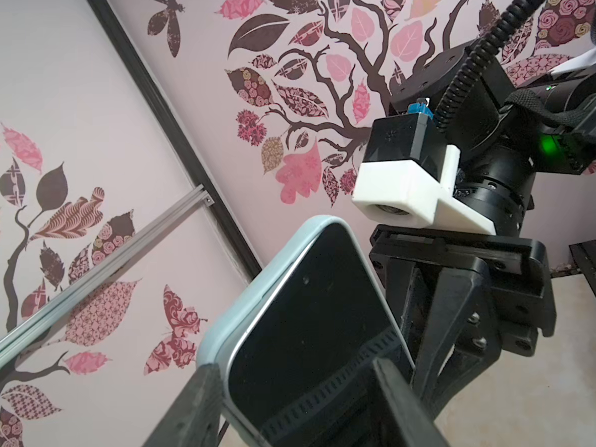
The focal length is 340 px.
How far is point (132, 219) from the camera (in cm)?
75.9
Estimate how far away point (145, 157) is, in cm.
83.3
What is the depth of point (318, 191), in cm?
82.8
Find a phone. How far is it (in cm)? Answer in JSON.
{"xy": [294, 344], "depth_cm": 11.6}
